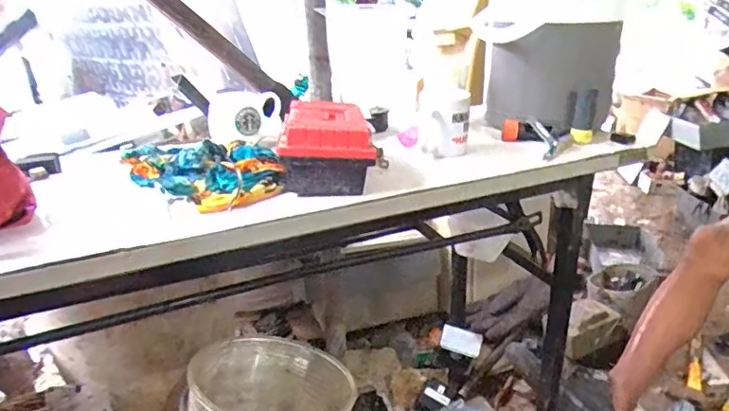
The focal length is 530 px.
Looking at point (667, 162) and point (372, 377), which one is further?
point (667, 162)

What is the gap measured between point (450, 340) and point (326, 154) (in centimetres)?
81.5

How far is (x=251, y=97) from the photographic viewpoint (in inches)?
34.67

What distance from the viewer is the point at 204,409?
2.622 ft

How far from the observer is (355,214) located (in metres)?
0.69

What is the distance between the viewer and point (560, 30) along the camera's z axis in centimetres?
88.4

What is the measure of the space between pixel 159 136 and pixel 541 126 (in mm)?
670

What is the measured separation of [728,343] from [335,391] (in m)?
1.13

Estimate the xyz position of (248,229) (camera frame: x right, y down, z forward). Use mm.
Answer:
(-133, 28, 613)

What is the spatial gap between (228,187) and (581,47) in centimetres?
61.7

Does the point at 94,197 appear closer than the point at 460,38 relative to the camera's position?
Yes

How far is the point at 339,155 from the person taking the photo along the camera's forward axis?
0.66 m

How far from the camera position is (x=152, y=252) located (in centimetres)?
56.9

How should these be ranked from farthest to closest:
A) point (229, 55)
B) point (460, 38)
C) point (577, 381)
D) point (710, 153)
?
1. point (710, 153)
2. point (460, 38)
3. point (577, 381)
4. point (229, 55)

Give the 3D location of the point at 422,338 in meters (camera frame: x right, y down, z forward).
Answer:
(0.160, 0.365, 1.462)

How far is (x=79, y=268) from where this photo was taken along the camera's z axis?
53.9 cm

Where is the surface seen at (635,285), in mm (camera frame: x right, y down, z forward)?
(774, 228, 1521)

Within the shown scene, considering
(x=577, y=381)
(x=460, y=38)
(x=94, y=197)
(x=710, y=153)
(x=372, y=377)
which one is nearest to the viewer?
(x=94, y=197)

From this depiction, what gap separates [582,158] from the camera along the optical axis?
843mm

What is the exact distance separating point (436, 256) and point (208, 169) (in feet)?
2.99

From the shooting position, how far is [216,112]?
87.3 cm

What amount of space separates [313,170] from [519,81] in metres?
0.47

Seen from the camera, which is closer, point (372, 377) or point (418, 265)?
point (372, 377)
